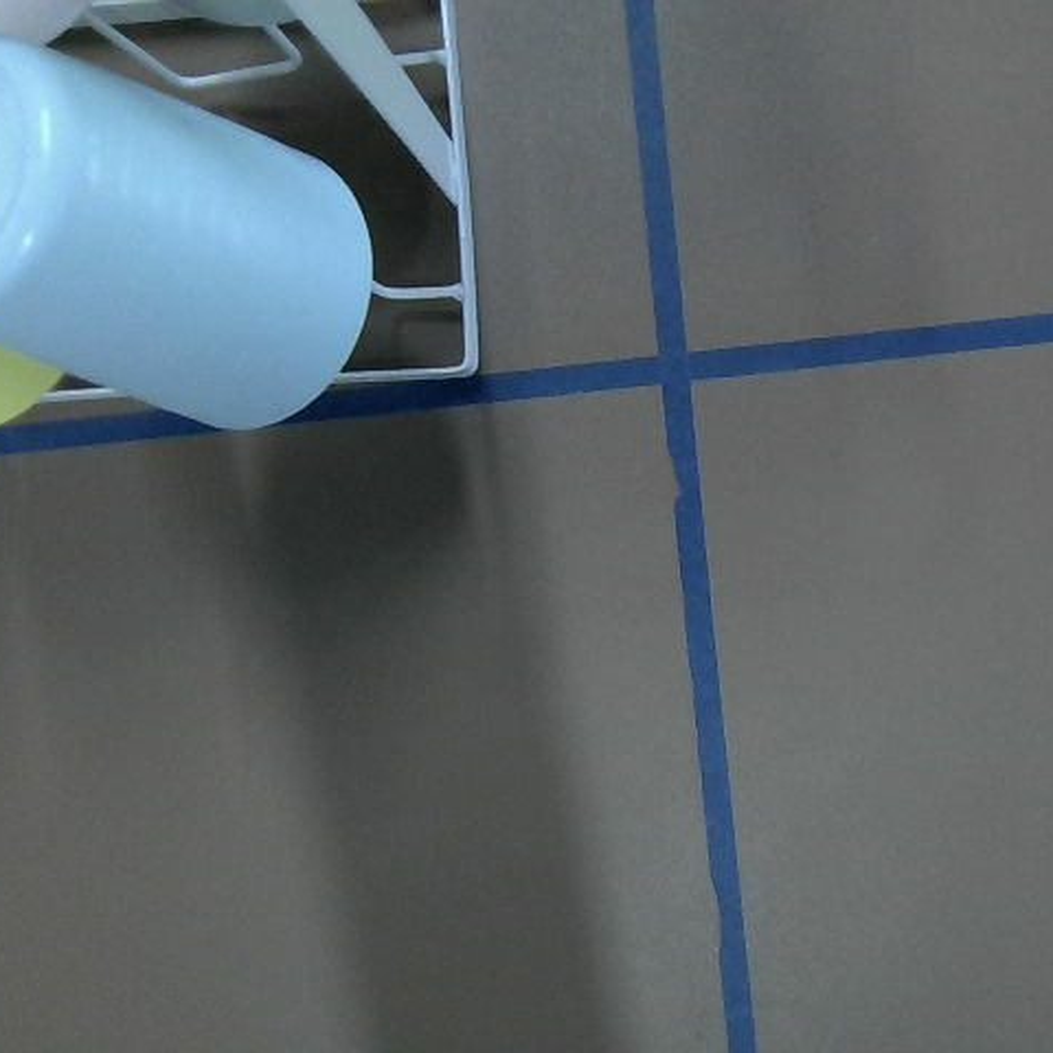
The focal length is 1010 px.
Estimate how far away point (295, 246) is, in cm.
23.2
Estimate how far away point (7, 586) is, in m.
0.353
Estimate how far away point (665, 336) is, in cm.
34.5
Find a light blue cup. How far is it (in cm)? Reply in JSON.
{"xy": [159, 266], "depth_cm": 20.5}
